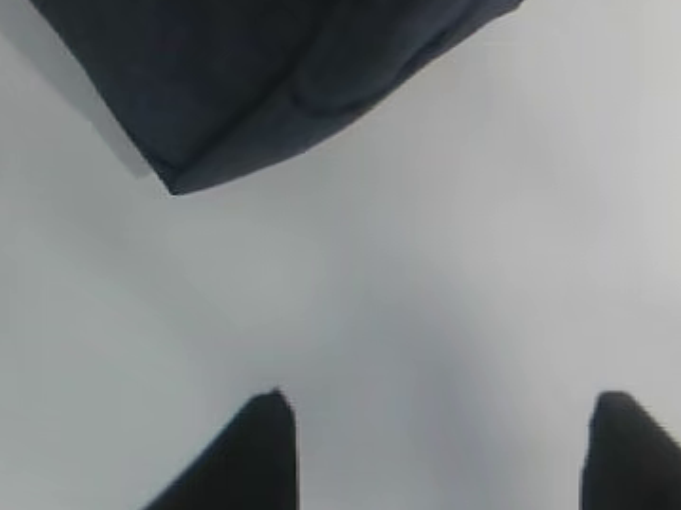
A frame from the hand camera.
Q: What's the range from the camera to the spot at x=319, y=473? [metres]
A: 0.219
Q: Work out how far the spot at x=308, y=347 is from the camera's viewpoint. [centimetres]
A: 22.2
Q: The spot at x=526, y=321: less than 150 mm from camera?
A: nope
